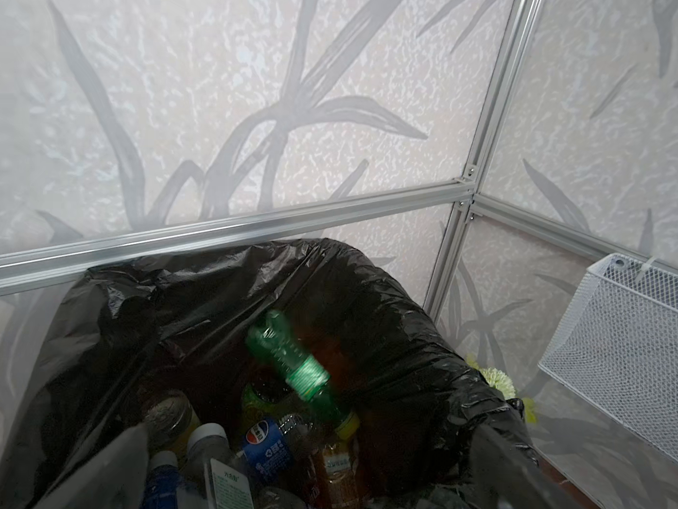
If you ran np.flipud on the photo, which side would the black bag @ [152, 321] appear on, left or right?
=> left
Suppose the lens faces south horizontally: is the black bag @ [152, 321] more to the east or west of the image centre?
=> east
